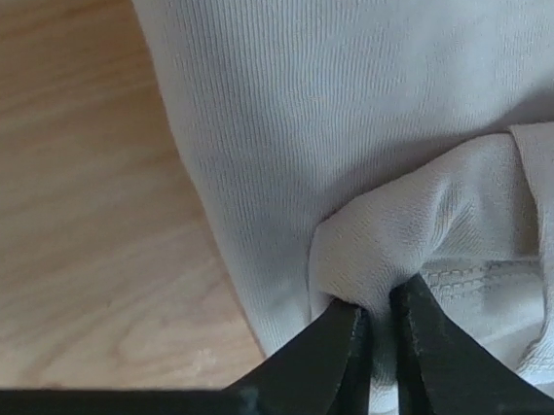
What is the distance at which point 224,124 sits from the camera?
0.373 feet

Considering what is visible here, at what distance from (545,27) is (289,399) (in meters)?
0.091

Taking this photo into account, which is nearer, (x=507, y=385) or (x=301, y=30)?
(x=507, y=385)

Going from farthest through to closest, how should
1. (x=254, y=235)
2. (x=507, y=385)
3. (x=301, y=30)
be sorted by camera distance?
(x=254, y=235), (x=301, y=30), (x=507, y=385)

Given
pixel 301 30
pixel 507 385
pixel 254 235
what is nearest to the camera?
pixel 507 385

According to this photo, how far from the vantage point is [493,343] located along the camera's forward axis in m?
0.141

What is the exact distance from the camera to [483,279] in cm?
13.3

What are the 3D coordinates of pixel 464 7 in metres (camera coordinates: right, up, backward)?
(0.035, 0.037, -0.112)

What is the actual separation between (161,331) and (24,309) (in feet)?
0.094

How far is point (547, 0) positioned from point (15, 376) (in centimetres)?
13.3

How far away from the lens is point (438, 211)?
0.409 feet

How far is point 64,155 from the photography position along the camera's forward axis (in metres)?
0.114

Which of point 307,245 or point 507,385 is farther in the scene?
point 307,245

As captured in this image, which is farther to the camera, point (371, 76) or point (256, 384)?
point (371, 76)

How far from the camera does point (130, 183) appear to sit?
0.121 meters

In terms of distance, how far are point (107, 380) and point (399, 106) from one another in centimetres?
9.1

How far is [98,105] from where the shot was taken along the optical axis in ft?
0.360

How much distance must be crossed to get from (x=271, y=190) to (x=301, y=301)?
33 mm

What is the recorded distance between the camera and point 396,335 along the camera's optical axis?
0.399 feet

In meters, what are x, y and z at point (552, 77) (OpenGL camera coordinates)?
(0.059, 0.028, -0.128)

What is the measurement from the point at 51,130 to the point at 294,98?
0.040 meters

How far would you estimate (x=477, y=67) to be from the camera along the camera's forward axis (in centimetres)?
12.1

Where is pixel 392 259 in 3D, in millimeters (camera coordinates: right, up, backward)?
(23, -10, -123)
